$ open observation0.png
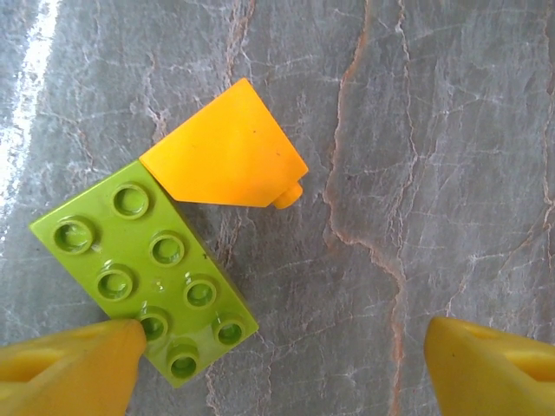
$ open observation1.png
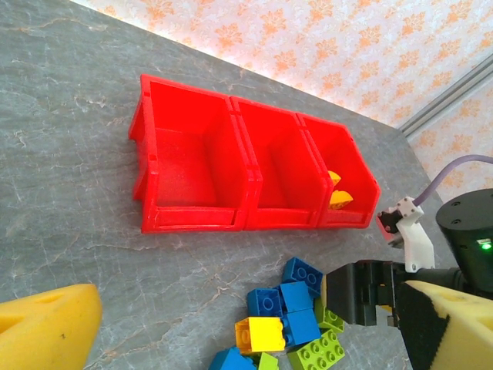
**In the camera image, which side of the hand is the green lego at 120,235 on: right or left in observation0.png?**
left

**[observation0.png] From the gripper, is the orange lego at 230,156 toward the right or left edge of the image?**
left

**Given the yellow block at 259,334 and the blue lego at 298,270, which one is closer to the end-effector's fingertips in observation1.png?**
the yellow block

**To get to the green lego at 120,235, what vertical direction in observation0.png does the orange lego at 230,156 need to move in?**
down

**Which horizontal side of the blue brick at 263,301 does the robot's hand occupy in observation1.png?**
left

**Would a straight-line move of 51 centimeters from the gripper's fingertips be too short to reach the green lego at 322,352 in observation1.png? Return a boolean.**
false

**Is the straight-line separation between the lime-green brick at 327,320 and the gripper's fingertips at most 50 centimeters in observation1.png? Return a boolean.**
true

